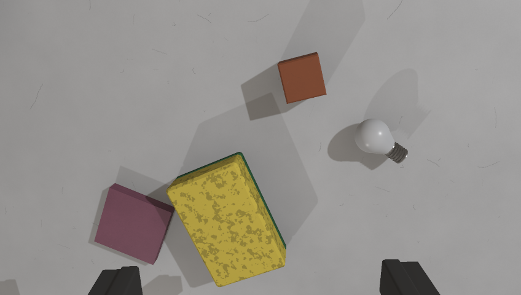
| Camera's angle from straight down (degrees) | 18 |
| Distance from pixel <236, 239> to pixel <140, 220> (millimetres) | 84 |
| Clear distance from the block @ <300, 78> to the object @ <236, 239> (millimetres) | 55 |
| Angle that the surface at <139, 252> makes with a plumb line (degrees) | 90 |
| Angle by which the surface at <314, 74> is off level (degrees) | 0 |
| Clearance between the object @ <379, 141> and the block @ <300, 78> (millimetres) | 33 |
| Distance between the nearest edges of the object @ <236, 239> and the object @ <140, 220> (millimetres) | 13 |
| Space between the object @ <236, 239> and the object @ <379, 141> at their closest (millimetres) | 81 |
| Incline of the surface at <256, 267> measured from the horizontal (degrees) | 0 |
